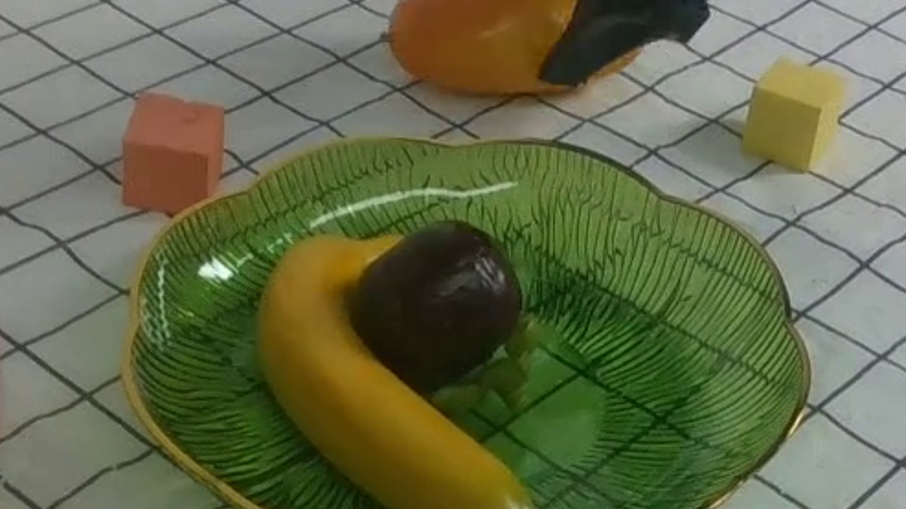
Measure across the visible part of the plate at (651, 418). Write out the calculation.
Actual size ≈ 25.2 cm
Edges: (126, 352), (809, 368)
Apparent size = sqrt((809 - 126)^2 + (368 - 352)^2) = 683 px
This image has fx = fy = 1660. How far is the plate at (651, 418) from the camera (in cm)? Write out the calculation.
Distance from the camera = focal length * actual size / apparent size = 1660 * 25.2 / 683 = 61.2 cm
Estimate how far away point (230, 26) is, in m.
0.877
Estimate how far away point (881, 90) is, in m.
0.882
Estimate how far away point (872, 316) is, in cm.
72.1
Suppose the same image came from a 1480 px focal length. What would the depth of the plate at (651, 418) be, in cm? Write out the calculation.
Distance from the camera = focal length * actual size / apparent size = 1480 * 25.2 / 683 = 54.6 cm
